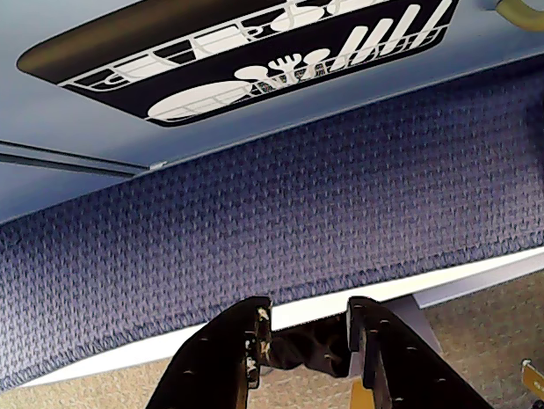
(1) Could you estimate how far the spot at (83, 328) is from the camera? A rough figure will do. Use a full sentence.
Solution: The spot at (83, 328) has a depth from the camera of 34cm.
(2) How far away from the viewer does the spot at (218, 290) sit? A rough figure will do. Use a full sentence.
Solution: The camera sees the spot at (218, 290) at a depth of 33cm.
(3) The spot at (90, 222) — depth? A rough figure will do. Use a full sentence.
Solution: The distance between the camera and the spot at (90, 222) comes out to 34cm.
